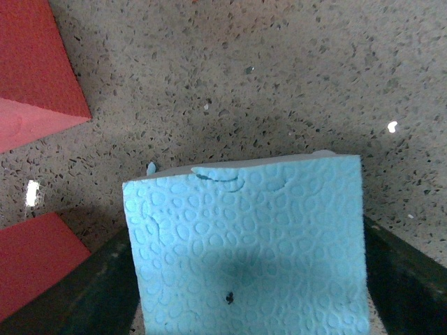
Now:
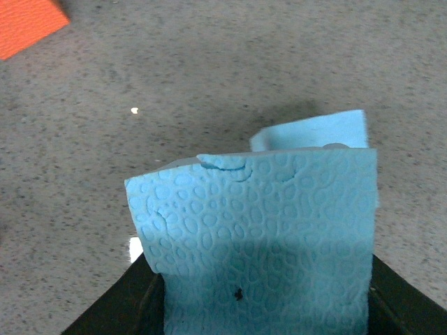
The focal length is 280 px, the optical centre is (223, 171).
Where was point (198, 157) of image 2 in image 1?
moved
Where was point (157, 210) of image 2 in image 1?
moved
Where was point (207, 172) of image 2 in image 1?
moved
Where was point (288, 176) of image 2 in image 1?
moved
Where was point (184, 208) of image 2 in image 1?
moved
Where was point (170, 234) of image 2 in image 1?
moved
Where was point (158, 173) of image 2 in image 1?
moved
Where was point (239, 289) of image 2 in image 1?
moved
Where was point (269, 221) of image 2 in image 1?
moved
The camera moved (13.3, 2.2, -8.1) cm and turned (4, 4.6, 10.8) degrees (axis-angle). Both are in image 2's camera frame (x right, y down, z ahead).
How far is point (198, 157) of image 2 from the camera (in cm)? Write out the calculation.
Same point in image 1: it moved, so can't triangulate
Depth by eye ≈ 7.0 cm
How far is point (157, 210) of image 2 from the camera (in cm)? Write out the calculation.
Same point in image 1: it moved, so can't triangulate
Depth by eye ≈ 6.9 cm
